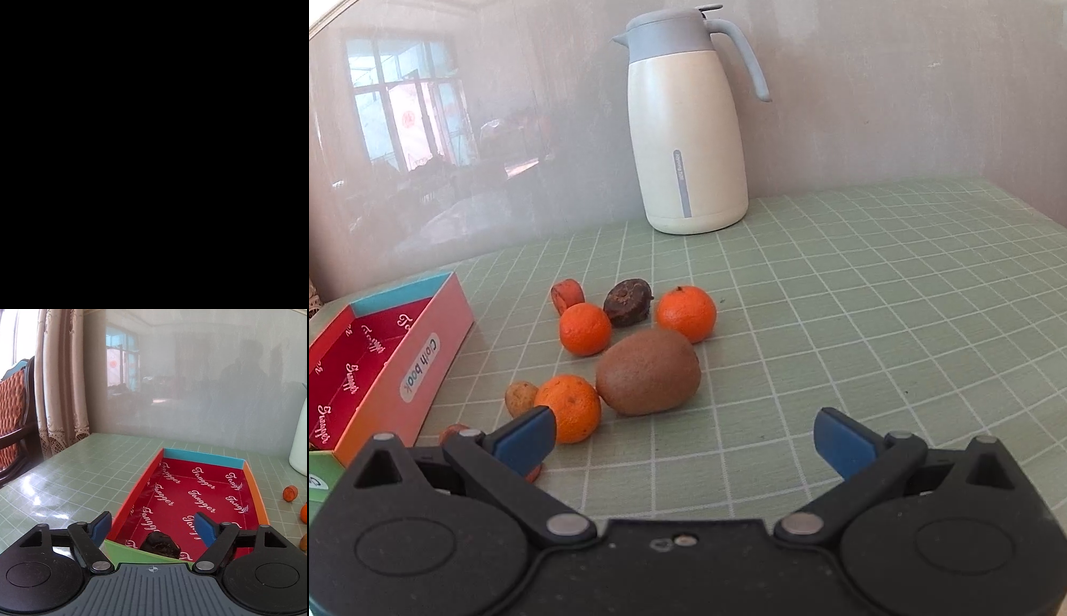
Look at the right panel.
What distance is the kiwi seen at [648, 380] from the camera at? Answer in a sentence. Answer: In camera coordinates, the kiwi seen at [648, 380] has a depth of 20.7cm.
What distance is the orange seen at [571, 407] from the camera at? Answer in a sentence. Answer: In camera coordinates, the orange seen at [571, 407] has a depth of 19.9cm.
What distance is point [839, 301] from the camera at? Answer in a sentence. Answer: In camera coordinates, point [839, 301] has a depth of 29.2cm.
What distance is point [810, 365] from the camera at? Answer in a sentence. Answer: In camera coordinates, point [810, 365] has a depth of 23.9cm.
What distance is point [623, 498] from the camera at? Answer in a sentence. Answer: In camera coordinates, point [623, 498] has a depth of 17.8cm.
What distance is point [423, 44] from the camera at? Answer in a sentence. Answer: In camera coordinates, point [423, 44] has a depth of 39.3cm.
